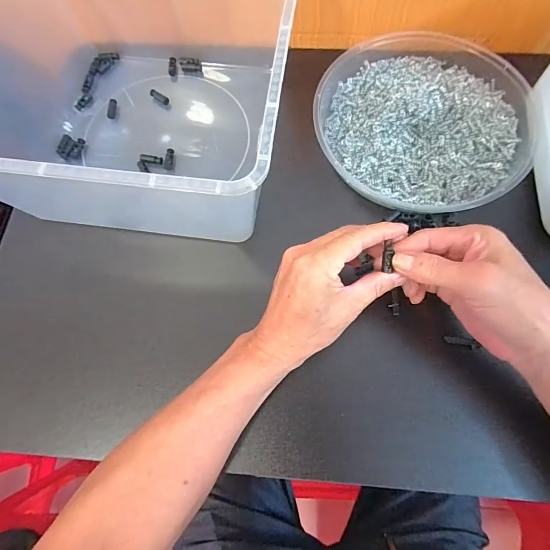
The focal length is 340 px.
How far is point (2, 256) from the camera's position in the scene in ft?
1.217

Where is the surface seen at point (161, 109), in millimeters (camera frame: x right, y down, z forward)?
(-140, -204, 417)

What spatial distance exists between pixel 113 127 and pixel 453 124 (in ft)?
1.279

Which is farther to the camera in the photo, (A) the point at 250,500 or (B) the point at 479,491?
(A) the point at 250,500

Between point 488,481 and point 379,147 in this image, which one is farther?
point 379,147

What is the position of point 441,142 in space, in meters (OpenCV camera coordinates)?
(0.174, -0.139, 0.352)

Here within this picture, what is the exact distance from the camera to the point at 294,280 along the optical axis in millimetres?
249

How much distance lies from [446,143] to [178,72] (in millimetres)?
336

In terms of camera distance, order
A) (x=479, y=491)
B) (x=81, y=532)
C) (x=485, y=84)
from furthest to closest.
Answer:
(x=485, y=84), (x=479, y=491), (x=81, y=532)

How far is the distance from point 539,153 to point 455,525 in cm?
45.9

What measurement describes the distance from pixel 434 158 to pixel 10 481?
1.451 m

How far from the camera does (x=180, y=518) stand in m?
0.244

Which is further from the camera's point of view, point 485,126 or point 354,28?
point 354,28

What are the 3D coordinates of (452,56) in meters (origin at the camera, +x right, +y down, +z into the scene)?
(0.217, -0.267, 0.411)

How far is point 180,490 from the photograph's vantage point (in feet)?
0.797

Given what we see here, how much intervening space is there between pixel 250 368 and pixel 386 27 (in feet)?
1.429

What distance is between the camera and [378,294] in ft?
0.888

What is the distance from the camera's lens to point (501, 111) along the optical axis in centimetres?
36.2

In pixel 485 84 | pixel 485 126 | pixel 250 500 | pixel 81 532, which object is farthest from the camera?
pixel 250 500

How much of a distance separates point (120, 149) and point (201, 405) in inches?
12.27

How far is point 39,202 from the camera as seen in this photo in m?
0.368

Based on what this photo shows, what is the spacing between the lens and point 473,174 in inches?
13.97

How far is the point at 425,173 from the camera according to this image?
35.3 centimetres
